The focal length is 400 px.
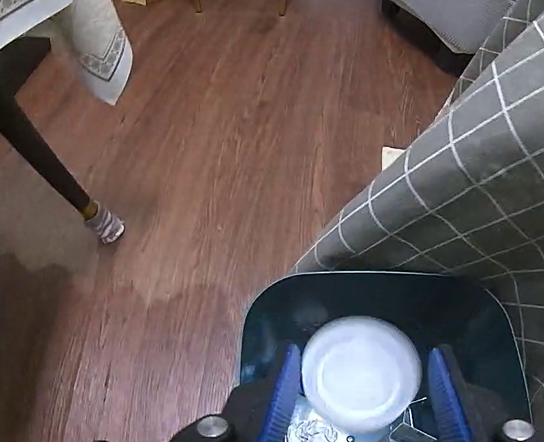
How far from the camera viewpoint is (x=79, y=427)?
487 mm

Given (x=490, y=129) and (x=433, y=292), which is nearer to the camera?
(x=490, y=129)

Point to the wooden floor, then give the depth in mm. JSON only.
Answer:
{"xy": [212, 136], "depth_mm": 825}

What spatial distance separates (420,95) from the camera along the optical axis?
919 millimetres

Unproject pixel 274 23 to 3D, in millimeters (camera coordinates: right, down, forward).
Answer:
(-21, -621, 1138)

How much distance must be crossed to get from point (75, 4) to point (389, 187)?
1.205ft

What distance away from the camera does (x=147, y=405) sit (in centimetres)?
51.1

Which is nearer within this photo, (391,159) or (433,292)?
(433,292)

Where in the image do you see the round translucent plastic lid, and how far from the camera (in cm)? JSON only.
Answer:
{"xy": [361, 383], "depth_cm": 11.3}

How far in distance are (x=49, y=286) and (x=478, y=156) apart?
2.265ft

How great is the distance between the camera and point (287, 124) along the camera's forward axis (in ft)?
2.77

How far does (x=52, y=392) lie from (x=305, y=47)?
1.02 metres

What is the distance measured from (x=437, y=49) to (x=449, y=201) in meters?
1.06

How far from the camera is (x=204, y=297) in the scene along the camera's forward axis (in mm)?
612

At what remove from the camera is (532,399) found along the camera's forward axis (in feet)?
0.76

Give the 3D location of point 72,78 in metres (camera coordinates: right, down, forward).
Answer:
(-0.611, -0.420, 1.012)

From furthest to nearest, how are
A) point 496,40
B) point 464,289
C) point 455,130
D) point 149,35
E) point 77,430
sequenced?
1. point 149,35
2. point 77,430
3. point 496,40
4. point 464,289
5. point 455,130

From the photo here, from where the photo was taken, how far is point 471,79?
0.38m

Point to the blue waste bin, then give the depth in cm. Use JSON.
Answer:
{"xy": [262, 334], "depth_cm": 32.4}

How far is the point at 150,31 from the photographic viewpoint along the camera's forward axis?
1.14 m
